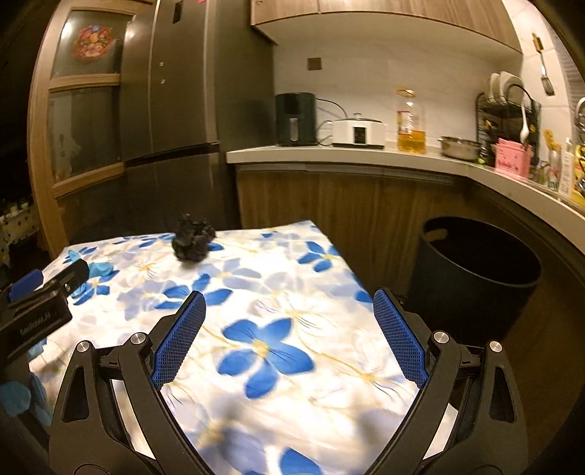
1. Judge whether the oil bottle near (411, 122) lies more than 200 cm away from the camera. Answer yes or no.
No.
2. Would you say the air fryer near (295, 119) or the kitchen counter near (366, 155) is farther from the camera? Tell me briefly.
That would be the air fryer.
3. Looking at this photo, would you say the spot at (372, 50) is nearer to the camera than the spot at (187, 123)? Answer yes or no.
No.
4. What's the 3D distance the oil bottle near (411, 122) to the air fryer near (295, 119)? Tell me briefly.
Roughly 59.3 cm.
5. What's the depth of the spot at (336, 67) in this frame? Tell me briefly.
I'd say 106.4 cm.
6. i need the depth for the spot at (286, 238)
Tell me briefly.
46.9 cm from the camera.
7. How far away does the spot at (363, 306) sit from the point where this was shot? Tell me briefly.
27.0 cm.
